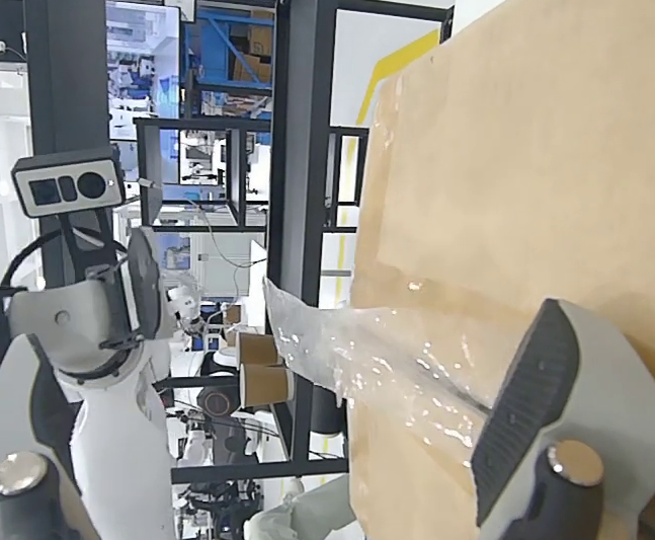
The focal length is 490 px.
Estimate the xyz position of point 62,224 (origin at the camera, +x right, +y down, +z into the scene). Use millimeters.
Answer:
(-172, -27, 312)

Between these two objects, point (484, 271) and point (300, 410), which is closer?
point (484, 271)

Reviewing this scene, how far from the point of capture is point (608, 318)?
10.5 centimetres

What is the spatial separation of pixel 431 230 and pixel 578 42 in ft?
0.268

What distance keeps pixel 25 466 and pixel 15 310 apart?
228mm

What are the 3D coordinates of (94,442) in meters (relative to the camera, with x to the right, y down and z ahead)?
(-0.187, 0.140, 0.384)

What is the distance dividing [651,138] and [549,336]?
0.044 m

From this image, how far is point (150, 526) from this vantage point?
1.347 ft

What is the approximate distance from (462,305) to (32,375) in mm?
122

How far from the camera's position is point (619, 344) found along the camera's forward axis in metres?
0.088

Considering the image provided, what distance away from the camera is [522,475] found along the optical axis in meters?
0.075

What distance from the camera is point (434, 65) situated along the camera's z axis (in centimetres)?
18.3

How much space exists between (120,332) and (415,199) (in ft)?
0.616

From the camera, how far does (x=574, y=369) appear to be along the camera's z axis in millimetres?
80

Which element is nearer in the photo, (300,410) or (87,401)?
(87,401)

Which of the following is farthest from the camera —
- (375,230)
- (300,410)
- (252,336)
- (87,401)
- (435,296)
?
(252,336)

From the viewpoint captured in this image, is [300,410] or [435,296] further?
[300,410]

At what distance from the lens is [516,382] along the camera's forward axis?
90 millimetres

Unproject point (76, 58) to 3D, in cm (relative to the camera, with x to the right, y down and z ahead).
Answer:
(-32.8, -27.3, 62.7)

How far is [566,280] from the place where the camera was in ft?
0.383

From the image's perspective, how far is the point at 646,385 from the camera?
8.1 centimetres

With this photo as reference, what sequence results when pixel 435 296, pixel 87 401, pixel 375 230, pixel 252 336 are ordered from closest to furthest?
pixel 435 296 < pixel 375 230 < pixel 87 401 < pixel 252 336

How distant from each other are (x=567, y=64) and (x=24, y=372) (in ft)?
0.461
